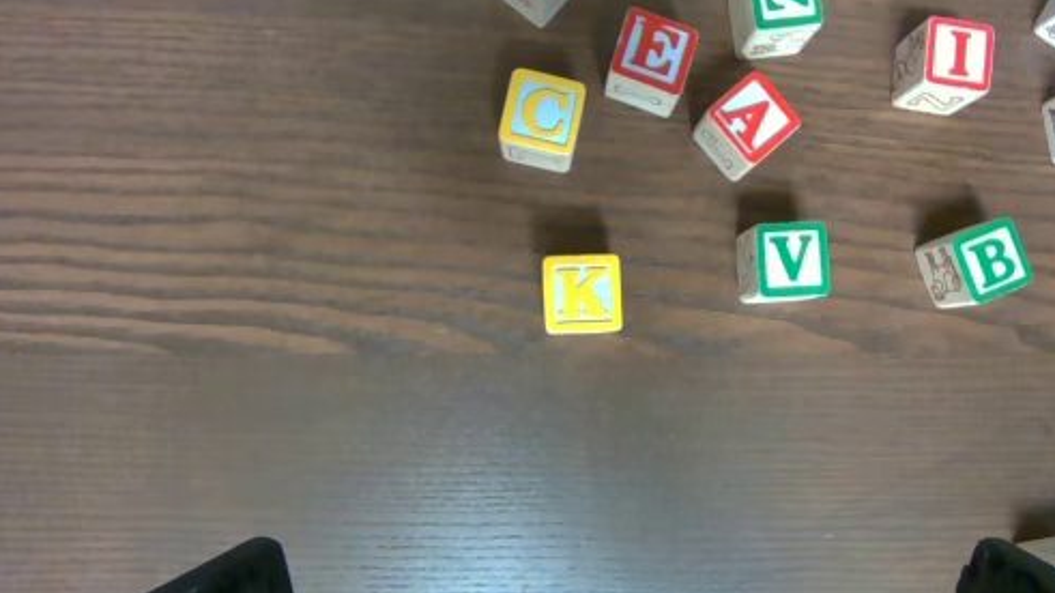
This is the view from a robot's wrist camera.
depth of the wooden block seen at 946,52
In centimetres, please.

29.3 cm

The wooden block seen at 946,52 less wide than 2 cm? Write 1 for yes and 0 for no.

0

